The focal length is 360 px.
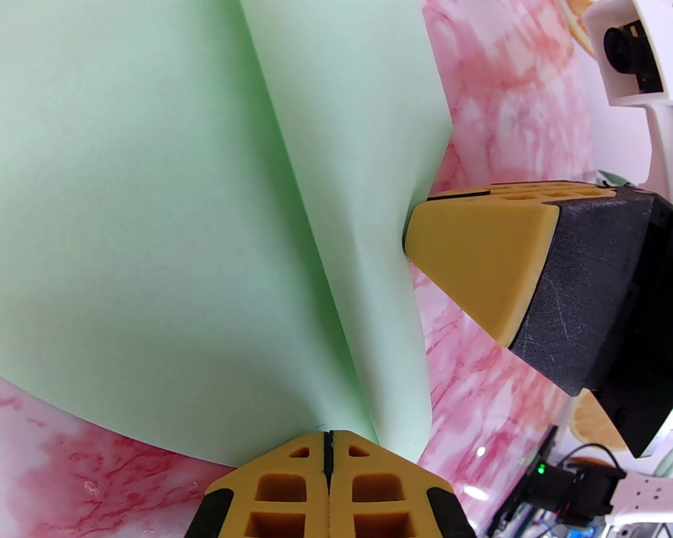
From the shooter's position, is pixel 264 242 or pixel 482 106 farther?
pixel 482 106

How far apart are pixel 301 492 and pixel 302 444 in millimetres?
13

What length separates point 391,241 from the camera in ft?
0.30

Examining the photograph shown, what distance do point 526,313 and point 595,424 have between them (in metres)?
0.76

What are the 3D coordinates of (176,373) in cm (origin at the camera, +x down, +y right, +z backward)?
(2.1, -3.1, -6.6)

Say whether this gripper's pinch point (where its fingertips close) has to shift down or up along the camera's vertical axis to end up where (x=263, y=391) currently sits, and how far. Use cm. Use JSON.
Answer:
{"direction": "up", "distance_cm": 1.7}

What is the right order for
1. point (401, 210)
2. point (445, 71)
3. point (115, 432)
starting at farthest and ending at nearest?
point (445, 71)
point (401, 210)
point (115, 432)

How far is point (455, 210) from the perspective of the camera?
8.3cm

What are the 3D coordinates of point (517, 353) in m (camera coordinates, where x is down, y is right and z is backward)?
(0.020, 0.047, -0.076)

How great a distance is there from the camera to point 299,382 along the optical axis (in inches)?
3.42

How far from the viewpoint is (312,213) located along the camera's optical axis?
0.263 ft

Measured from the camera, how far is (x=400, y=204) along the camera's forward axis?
9.2 cm

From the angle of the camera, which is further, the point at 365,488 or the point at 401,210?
the point at 401,210

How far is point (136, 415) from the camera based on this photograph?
60 mm

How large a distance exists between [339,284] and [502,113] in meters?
0.13

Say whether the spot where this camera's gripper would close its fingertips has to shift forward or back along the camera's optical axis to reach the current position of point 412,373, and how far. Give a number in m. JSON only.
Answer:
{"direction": "forward", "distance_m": 0.018}

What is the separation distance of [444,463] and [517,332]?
11.4 cm

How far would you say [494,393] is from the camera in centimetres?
17.8

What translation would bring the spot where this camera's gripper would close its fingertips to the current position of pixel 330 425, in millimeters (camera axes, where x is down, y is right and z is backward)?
(-1, 6, -4)

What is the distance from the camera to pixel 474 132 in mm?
129

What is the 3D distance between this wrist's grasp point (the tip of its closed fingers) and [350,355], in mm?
26

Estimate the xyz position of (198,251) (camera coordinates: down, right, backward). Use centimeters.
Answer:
(-0.4, -2.5, -6.7)

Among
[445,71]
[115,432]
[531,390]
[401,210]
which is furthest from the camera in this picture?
[531,390]

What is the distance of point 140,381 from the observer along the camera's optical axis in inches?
2.40

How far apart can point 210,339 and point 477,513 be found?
296 mm
